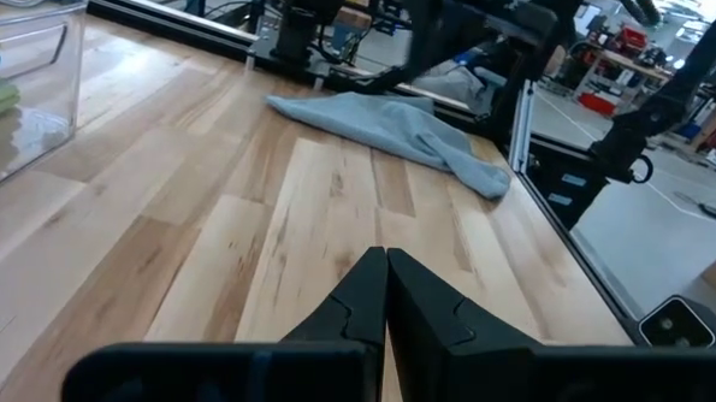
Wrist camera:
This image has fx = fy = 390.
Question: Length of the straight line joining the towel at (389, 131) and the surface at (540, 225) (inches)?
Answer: 8.6 in

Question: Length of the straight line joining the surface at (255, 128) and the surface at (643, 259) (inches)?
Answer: 111.7 in

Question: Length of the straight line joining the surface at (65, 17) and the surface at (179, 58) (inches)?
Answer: 11.7 in

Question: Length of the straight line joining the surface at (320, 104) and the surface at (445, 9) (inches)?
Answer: 8.3 in

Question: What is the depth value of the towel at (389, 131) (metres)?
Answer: 0.513 m

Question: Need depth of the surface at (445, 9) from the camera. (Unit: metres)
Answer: 0.365 m

